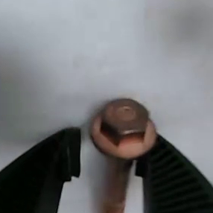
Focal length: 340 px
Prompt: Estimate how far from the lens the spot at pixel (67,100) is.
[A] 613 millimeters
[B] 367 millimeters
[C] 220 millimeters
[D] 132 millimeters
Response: D

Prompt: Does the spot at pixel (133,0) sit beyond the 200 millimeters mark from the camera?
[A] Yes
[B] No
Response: B

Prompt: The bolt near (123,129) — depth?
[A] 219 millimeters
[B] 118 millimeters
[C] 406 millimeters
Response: B

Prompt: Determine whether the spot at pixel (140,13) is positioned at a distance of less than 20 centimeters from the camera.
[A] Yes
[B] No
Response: A

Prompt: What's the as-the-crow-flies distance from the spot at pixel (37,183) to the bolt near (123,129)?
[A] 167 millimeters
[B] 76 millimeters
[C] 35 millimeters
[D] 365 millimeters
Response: C

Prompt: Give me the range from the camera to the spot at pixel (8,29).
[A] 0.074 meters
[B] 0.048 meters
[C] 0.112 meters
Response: C

